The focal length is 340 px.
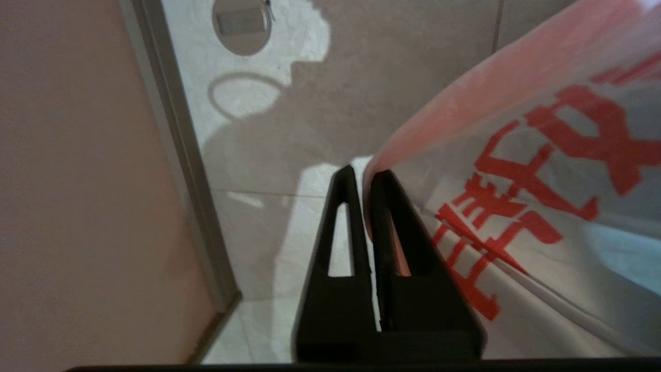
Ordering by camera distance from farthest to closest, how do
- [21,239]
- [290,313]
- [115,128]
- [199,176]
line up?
1. [290,313]
2. [199,176]
3. [115,128]
4. [21,239]

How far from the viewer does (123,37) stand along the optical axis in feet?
1.015

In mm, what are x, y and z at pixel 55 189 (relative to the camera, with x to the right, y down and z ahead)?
(-205, 0, 255)

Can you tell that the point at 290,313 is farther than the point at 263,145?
Yes

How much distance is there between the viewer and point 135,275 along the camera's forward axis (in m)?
0.328

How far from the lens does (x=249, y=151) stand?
40.6cm

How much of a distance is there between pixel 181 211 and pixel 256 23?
8.67 inches

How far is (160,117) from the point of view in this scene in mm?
354

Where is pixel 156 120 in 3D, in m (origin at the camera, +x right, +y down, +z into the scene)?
(-0.177, -0.070, 0.348)

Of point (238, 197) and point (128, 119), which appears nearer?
point (128, 119)

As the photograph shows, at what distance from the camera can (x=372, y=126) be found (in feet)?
1.179

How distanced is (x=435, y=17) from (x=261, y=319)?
47.1 centimetres

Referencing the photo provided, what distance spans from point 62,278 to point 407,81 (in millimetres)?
344

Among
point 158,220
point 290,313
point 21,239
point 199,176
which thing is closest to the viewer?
point 21,239

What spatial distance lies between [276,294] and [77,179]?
0.307 m

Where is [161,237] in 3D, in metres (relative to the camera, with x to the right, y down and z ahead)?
(-0.177, 0.052, 0.359)

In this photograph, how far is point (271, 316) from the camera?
0.526 m

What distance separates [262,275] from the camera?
48.9 centimetres

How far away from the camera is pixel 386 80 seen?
0.343 m

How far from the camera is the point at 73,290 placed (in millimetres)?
269

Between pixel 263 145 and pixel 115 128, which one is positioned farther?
pixel 263 145

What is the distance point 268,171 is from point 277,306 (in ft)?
0.727

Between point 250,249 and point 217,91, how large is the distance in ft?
0.702
